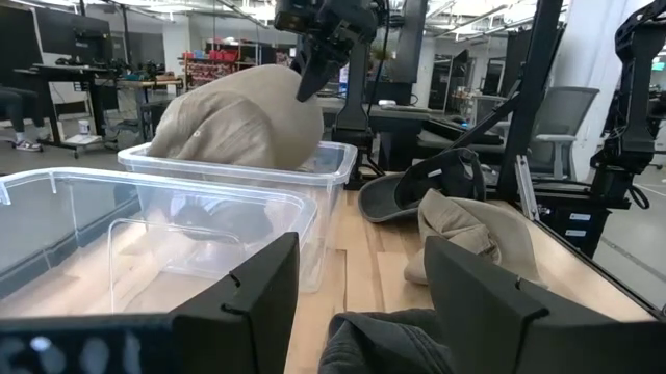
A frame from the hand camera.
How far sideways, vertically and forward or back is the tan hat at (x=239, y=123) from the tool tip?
11.0 cm to the left, 0.0 cm up and 25.2 cm forward.

